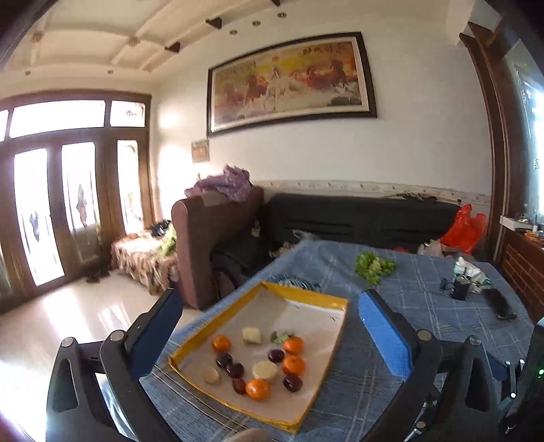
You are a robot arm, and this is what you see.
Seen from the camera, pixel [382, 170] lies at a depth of 1608 mm.
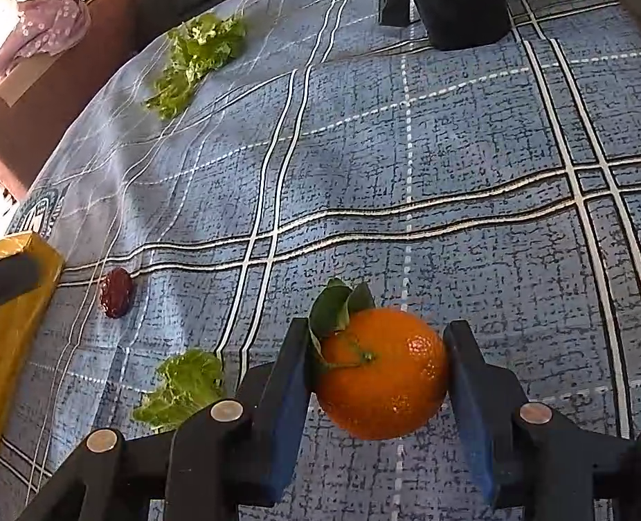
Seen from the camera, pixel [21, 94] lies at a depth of 1135 mm.
